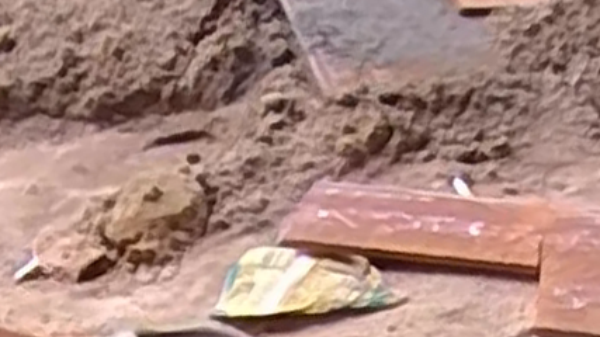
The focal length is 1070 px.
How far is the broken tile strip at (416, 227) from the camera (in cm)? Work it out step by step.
Edge pixels: (289, 215), (542, 241)
Actual size ~ 19.6 cm
Size in the image = sqrt((542 - 289)**2 + (241 - 215)**2) = 254 px
Distance from the camera = focal length * actual size / size in the image = 1070 * 19.6 / 254 = 82.6 cm
